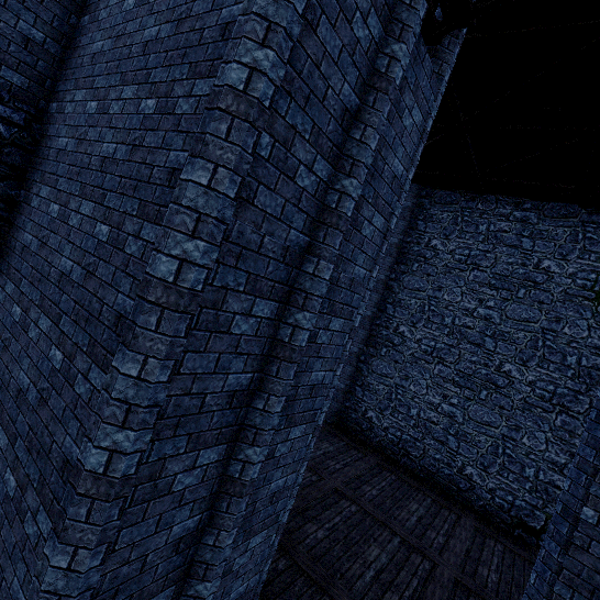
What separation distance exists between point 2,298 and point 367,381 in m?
11.4

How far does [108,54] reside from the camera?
465 cm

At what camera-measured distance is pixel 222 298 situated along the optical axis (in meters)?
2.91

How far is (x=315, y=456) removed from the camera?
35.3ft

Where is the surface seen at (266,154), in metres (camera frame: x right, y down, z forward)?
(-0.27, -1.19, 2.79)

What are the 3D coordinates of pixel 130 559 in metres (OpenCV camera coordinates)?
(-1.43, 2.17, 3.07)

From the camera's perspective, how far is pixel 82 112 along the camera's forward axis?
4.77 m

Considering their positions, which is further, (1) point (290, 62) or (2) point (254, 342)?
(2) point (254, 342)

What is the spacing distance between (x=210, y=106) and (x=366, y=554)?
8.46 meters

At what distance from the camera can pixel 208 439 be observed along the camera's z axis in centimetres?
335

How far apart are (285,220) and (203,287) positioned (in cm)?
102

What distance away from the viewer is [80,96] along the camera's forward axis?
16.1 ft

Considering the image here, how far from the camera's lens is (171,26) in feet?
12.5

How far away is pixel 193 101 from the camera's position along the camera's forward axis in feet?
10.9

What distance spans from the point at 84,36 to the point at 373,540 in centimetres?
1095

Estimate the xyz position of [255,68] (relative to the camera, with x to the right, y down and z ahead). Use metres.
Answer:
(-0.33, -1.71, 2.49)

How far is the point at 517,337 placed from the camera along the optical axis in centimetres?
1126

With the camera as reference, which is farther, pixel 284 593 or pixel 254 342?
pixel 284 593

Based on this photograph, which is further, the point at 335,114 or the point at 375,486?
the point at 375,486

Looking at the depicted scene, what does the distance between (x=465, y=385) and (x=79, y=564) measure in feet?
38.1

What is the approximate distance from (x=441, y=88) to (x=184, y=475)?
5737mm

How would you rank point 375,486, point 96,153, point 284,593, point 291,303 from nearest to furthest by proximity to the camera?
point 291,303 → point 96,153 → point 284,593 → point 375,486

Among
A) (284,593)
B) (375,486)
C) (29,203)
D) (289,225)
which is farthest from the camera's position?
(375,486)
